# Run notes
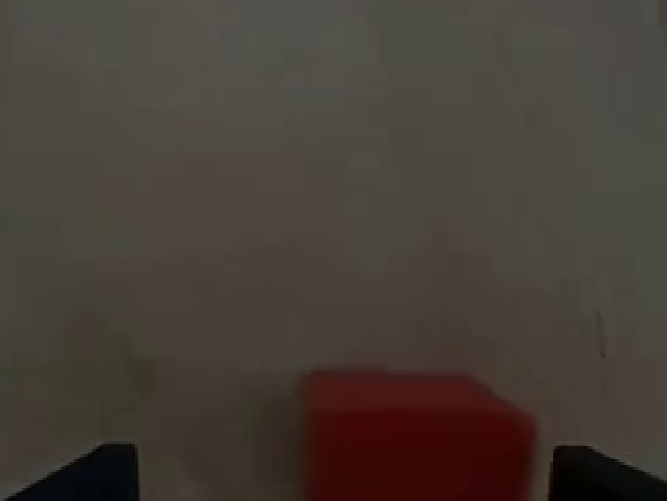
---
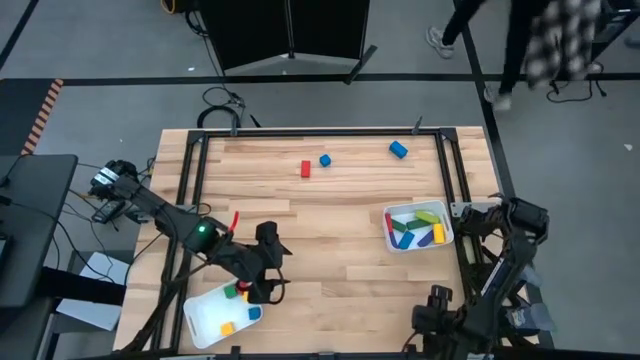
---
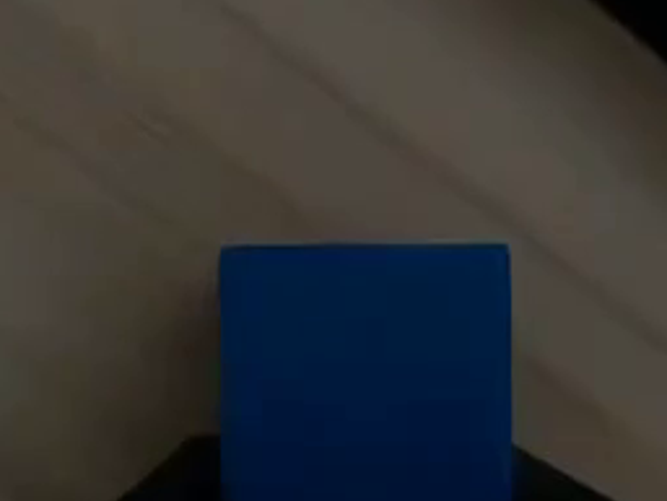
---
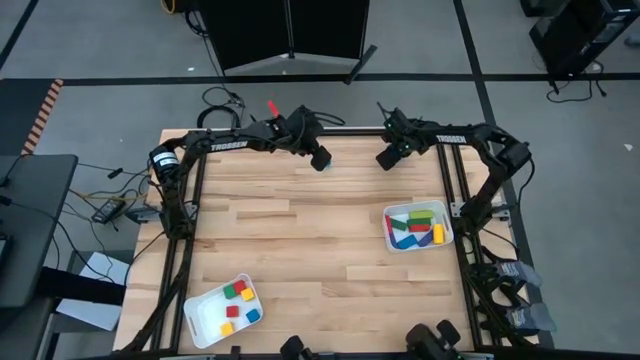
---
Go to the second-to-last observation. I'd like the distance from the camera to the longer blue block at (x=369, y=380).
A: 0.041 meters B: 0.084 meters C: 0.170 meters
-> B
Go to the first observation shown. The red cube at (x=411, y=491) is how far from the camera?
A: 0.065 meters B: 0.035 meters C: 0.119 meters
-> C
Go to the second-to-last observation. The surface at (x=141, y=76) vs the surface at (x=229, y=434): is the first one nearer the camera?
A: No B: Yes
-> A
